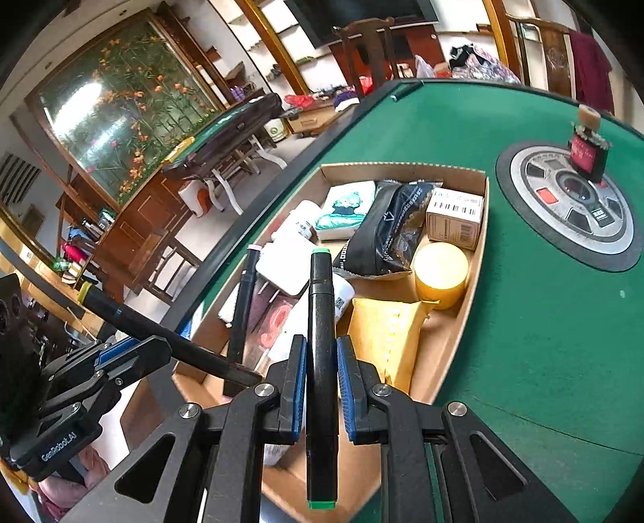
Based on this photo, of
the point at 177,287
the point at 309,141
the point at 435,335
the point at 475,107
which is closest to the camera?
the point at 435,335

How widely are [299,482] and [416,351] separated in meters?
0.127

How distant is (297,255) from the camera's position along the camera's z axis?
215 millimetres

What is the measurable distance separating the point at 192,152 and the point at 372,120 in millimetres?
1307

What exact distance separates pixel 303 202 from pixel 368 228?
104 millimetres

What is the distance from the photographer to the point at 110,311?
0.332 ft

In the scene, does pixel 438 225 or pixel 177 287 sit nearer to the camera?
pixel 438 225

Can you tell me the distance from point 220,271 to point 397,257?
234mm

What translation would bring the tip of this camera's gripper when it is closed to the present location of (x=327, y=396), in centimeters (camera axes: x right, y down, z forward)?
(0.3, 1.6, -2.8)

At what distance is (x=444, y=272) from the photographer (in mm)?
149

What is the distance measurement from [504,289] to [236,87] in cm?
349.9

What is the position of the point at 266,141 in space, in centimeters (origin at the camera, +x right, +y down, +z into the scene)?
(-62.0, -164.7, 262.3)

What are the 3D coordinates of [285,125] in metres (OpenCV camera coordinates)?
(-0.392, -1.836, 2.568)

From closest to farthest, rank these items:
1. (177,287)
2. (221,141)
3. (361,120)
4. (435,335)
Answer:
1. (435,335)
2. (361,120)
3. (221,141)
4. (177,287)

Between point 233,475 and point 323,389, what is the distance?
0.064 m

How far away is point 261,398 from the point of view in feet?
0.238

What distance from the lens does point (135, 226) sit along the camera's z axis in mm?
2111

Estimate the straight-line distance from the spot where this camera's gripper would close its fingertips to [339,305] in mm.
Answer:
51

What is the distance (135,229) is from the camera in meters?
2.116

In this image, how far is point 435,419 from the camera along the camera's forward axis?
0.064 metres

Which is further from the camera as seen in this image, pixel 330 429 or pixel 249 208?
pixel 249 208

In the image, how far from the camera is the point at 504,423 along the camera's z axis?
0.105 metres

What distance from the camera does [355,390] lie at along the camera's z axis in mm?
79

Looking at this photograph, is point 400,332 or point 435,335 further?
point 435,335

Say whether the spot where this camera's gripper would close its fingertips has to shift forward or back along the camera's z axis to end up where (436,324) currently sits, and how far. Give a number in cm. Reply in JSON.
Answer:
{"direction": "forward", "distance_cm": 3.5}

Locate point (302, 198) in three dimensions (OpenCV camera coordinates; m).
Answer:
(-0.019, -0.093, 0.282)

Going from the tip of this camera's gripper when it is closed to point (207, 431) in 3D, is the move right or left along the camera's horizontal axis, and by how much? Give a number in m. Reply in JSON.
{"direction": "left", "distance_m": 0.035}
